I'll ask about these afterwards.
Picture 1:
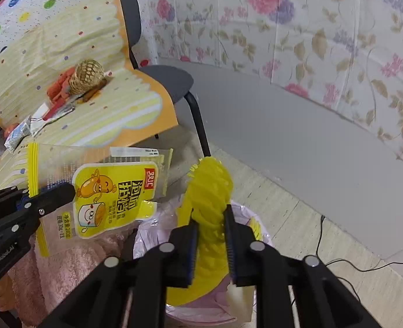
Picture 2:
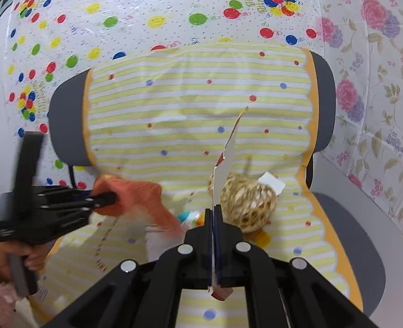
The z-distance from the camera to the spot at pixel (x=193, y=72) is 34.9 cm.
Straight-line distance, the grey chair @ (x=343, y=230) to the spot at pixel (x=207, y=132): 34.8 cm.
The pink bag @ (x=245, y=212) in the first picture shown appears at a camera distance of 35.4 cm.
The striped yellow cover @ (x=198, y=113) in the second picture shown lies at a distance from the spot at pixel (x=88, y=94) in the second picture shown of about 30.3 cm.
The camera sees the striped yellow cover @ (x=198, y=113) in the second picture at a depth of 36.5 cm.
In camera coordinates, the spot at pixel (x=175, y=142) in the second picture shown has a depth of 38.9 cm.
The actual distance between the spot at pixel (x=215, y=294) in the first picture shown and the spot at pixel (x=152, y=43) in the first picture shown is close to 105.6 cm.
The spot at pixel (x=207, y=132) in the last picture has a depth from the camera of 37.9 cm.
